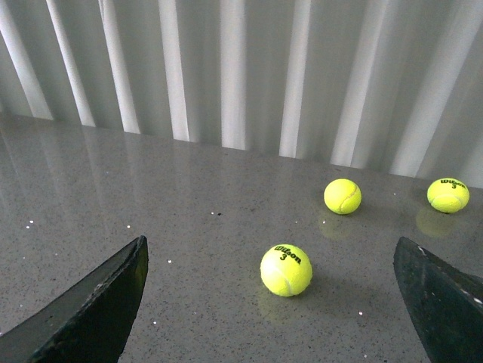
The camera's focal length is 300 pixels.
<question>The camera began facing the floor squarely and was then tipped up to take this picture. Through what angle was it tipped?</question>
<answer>59°.</answer>
